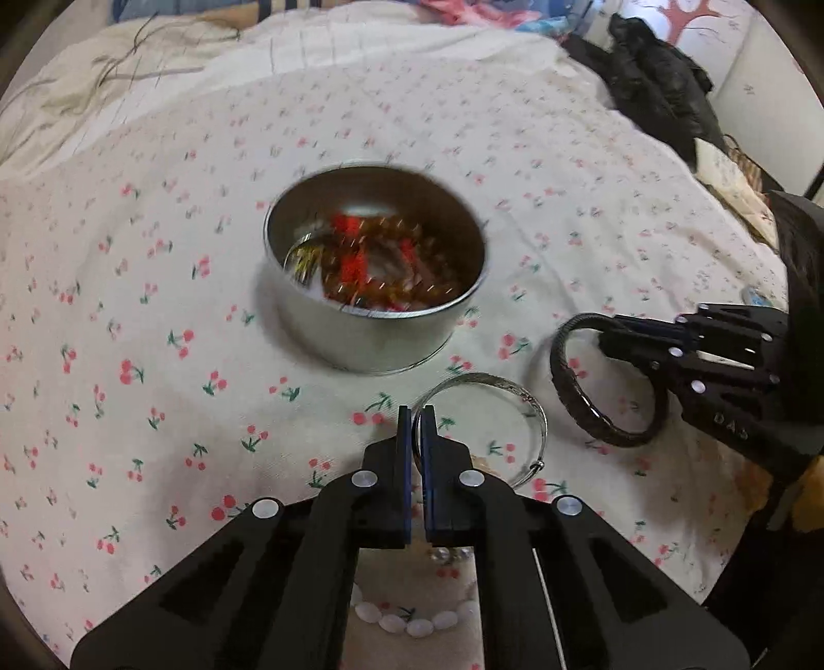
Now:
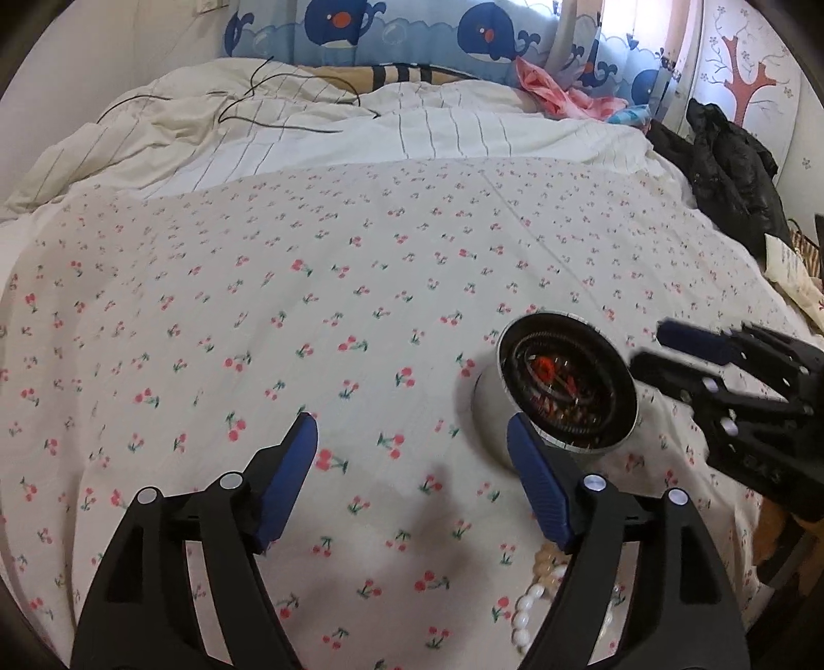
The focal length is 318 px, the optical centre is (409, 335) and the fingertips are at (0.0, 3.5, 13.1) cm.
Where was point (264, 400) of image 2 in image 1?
[83, 321]
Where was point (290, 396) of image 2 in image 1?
[103, 312]
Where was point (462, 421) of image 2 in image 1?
[260, 306]
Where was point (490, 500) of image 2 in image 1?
[289, 400]
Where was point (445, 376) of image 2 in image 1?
[246, 260]
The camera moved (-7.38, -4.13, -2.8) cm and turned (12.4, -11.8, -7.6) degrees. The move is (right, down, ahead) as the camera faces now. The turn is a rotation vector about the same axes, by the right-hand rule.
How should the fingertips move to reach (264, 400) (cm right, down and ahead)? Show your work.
Same point in image 1: (83, 321)
Lens distortion: too large to triangulate
Estimated depth ~ 17.7 cm
Right of the camera ~ -8.9 cm
Down from the camera ~ 3.9 cm
Offset = (right, down, depth) - fingertips = (-8.9, 3.9, 17.7) - (0.0, 3.5, 13.1) = (-8.9, 0.4, 4.6) cm
Would the fingertips close on that exact spot? no
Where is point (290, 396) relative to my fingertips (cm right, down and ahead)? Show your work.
Same point in image 1: (103, 312)
Lens distortion: too large to triangulate
Estimated depth ~ 18.1 cm
Right of the camera ~ -7.2 cm
Down from the camera ~ 3.7 cm
Offset = (right, down, depth) - fingertips = (-7.2, 3.7, 18.1) - (0.0, 3.5, 13.1) = (-7.2, 0.2, 5.0) cm
Would the fingertips close on that exact spot? no
